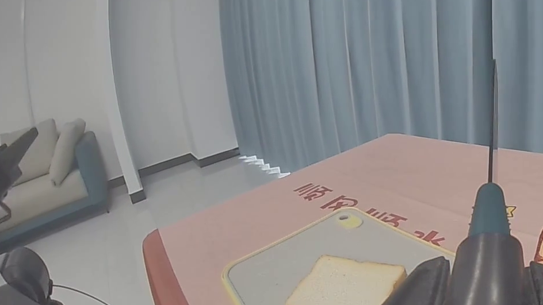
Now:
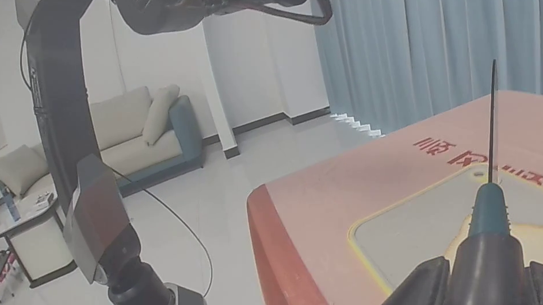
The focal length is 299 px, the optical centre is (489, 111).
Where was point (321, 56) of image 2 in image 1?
[230, 95]
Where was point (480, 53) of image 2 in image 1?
[384, 93]
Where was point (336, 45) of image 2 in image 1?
[246, 83]
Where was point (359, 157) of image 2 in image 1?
[243, 202]
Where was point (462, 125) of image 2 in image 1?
[342, 170]
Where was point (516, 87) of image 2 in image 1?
[419, 126]
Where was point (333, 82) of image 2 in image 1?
[242, 122]
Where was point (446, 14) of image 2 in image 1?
[352, 55]
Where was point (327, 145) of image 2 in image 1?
[235, 189]
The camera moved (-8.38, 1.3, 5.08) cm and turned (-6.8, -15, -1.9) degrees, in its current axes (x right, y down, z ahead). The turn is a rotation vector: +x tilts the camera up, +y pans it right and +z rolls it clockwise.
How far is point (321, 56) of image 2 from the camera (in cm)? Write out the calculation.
Match in image 1: (230, 95)
Lens distortion: too large to triangulate
Estimated depth ≈ 289.2 cm
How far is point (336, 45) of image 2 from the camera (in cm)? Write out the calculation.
Match in image 1: (246, 83)
Lens distortion: too large to triangulate
Estimated depth ≈ 255.4 cm
